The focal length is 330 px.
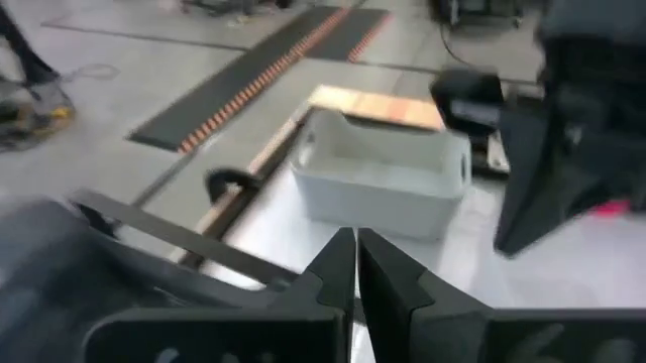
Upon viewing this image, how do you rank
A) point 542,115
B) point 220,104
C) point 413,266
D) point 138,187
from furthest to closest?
point 220,104 > point 138,187 > point 542,115 > point 413,266

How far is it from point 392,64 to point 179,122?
165.2cm

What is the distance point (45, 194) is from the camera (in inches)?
67.02

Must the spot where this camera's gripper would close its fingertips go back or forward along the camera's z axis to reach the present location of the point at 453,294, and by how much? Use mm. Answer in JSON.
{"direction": "back", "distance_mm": 47}

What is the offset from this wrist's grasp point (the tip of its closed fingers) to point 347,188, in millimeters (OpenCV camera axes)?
(13, -16, 237)

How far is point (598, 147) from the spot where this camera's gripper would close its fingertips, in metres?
0.14

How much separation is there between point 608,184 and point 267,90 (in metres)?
2.38

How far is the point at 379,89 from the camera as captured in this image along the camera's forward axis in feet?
7.58

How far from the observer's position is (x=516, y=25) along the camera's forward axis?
3032 millimetres

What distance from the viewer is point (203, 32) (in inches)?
130.44

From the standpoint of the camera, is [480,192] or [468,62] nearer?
[480,192]

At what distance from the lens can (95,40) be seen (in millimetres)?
3321

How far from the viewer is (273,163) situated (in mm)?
467

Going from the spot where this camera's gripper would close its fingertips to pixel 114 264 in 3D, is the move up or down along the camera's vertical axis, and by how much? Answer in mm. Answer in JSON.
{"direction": "down", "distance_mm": 37}

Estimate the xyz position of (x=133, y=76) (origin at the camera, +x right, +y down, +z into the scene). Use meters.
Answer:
(-1.587, -0.899, 2.676)

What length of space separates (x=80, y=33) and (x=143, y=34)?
75.7 cm

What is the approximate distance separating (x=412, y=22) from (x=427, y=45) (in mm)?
579

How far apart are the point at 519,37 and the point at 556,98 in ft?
10.90

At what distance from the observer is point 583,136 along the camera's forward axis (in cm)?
16.2

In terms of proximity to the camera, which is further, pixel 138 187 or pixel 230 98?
pixel 230 98

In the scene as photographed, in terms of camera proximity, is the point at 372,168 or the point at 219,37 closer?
the point at 372,168

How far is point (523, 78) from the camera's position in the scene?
233.9cm

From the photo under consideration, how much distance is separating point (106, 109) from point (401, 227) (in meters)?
2.62

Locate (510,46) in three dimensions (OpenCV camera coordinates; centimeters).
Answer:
(154.5, -115.8, 271.3)

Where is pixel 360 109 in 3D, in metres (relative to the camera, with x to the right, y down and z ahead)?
(0.061, -0.132, 0.572)

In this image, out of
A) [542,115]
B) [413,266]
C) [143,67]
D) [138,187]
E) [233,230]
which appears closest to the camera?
[413,266]

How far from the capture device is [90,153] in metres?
1.93
